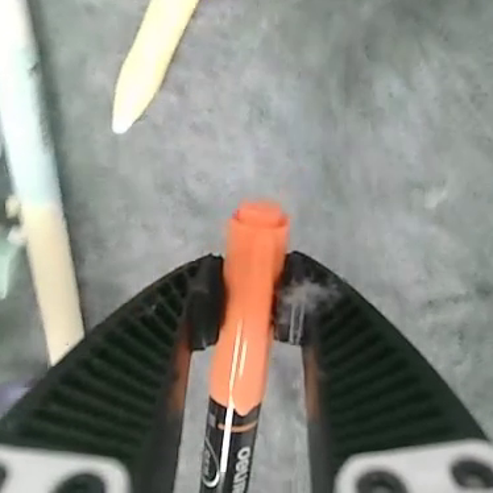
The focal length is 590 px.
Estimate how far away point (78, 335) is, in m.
0.208
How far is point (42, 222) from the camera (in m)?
0.183
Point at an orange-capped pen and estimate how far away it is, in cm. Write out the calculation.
Location: (257, 239)
Edge pixels: (217, 344), (267, 351)
Apparent size = sqrt((267 - 217)^2 + (351 - 344)^2) = 50 px
True size ≈ 1.1 cm
Depth = focal length * true size / apparent size = 590 * 1.1 / 50 = 13.0 cm
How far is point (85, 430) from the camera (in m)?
0.081
